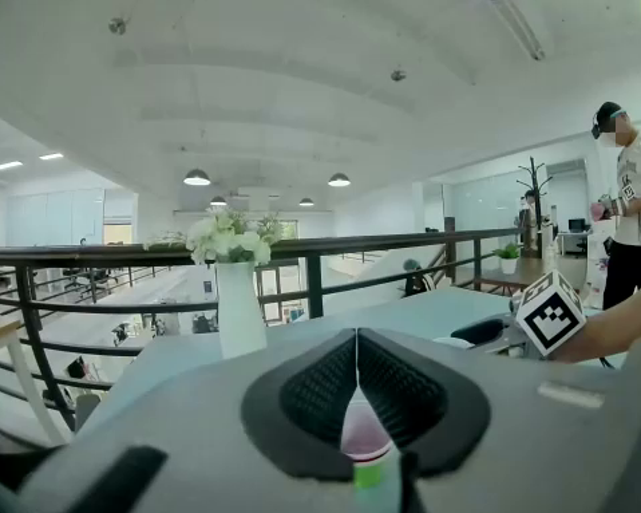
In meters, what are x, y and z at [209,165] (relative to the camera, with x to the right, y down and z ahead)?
(-3.192, -2.442, 5.081)

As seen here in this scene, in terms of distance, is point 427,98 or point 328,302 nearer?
point 328,302

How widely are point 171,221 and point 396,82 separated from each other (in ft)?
22.454

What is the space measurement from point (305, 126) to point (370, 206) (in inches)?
107.77

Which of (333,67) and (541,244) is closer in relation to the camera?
(541,244)

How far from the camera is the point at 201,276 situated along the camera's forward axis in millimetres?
6858

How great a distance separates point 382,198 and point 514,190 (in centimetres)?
318.4

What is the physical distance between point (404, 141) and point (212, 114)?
412.7 centimetres

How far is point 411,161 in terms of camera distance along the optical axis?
3.730 m

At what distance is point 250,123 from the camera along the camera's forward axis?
3.546 metres

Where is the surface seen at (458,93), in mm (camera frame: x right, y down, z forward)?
(2334, -2846, 2311)

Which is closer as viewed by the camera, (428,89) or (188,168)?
(428,89)

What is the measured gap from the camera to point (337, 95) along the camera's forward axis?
2.995m

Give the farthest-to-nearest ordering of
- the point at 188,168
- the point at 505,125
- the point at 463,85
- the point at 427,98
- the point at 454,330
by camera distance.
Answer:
the point at 188,168 > the point at 427,98 > the point at 463,85 > the point at 505,125 > the point at 454,330

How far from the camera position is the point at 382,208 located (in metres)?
4.956

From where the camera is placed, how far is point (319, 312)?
90.6 cm

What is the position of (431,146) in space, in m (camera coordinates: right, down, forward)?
(2.113, -2.117, 3.158)

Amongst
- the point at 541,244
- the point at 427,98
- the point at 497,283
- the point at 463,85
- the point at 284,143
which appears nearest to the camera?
the point at 497,283

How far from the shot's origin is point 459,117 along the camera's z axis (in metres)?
2.454

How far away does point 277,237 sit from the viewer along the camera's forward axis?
1.345ft

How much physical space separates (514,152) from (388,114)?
8.631 ft

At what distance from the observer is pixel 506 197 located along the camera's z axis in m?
3.155

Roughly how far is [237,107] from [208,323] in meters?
6.560
